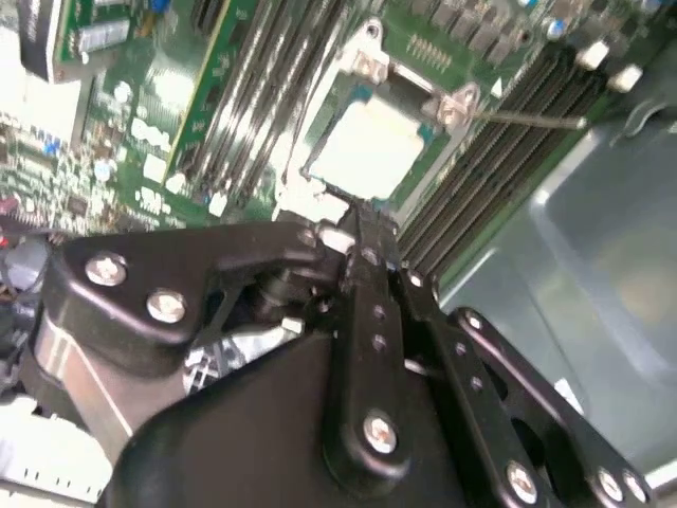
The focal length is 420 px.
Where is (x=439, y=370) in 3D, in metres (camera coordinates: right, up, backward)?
(0.022, -0.025, -0.089)

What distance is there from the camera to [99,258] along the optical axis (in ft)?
0.230

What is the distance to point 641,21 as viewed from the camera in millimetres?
183

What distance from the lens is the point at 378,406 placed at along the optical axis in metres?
0.066

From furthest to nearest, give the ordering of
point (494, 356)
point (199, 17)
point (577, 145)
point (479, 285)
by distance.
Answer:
point (479, 285)
point (577, 145)
point (199, 17)
point (494, 356)

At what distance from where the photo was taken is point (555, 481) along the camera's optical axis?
0.087 meters

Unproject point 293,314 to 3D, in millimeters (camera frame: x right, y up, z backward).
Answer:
(-11, -17, -112)

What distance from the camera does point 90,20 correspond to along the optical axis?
137 mm

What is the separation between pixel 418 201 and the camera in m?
0.234

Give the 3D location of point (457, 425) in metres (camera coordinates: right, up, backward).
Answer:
(0.022, -0.032, -0.076)

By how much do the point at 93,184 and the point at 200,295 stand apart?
0.657 feet

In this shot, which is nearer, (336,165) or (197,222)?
(336,165)

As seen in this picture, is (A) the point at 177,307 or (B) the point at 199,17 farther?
(B) the point at 199,17

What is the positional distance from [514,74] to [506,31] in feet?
0.066

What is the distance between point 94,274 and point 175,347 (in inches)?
0.69

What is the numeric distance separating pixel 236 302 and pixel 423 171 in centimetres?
14.7

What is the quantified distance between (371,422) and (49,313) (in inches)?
2.11

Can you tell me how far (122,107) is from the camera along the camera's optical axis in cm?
21.0

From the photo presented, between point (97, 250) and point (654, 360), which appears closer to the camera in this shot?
point (97, 250)

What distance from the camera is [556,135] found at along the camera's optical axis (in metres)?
0.211

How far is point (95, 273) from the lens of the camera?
67mm

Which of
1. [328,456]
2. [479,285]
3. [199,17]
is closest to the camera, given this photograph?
[328,456]

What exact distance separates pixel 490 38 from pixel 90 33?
0.160 metres
